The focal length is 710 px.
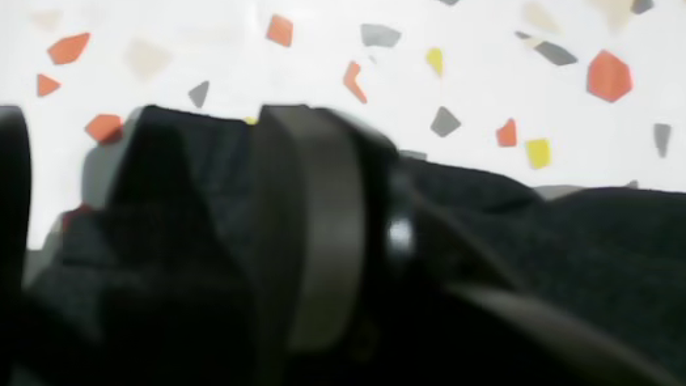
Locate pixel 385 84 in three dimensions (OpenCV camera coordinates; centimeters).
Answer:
(1.0, -2.9, 19.9)

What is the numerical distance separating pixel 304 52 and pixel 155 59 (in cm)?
4.0

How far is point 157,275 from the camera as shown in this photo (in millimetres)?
155

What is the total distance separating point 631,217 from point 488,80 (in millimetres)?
49

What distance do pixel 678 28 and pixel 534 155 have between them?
2.24 inches

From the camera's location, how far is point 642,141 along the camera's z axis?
21.1 centimetres

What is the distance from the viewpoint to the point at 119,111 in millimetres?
178

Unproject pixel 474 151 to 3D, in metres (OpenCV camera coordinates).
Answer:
(0.032, -0.011, 0.200)

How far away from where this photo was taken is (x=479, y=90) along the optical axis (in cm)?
20.5

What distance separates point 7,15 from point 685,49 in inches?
7.23

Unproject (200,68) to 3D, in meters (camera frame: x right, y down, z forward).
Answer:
(-0.038, -0.033, 0.187)

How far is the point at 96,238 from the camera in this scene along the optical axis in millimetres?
155

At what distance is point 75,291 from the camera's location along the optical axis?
5.93 inches

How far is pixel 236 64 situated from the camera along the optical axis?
19.0 centimetres

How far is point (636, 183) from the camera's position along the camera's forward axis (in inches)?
8.19

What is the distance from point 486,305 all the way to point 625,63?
158mm

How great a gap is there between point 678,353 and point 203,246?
0.11 m

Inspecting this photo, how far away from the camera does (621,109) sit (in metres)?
0.21
